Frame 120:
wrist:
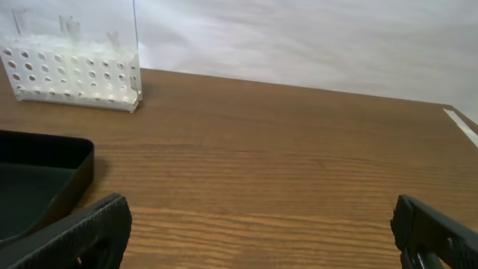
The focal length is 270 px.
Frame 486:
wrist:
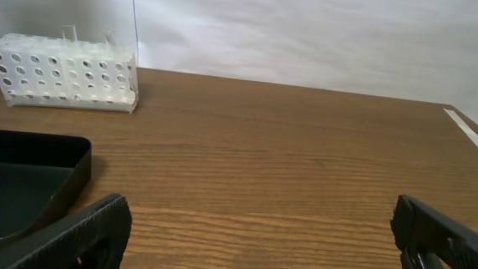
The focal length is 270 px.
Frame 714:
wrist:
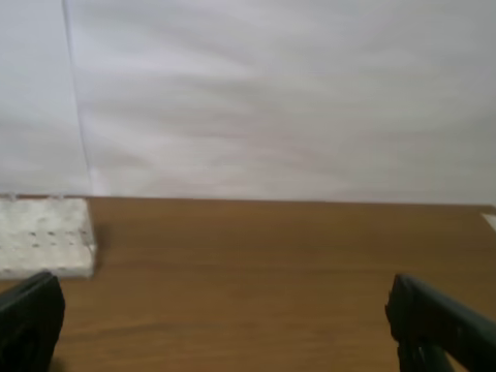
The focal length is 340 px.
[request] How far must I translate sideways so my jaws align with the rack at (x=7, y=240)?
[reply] Left: 27.3 cm
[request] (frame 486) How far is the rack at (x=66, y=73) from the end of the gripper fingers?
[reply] Approx. 43.8 cm
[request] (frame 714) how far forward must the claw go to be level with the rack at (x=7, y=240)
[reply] Approx. 25.7 cm
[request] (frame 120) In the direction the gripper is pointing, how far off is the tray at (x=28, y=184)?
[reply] Approx. 15.8 cm
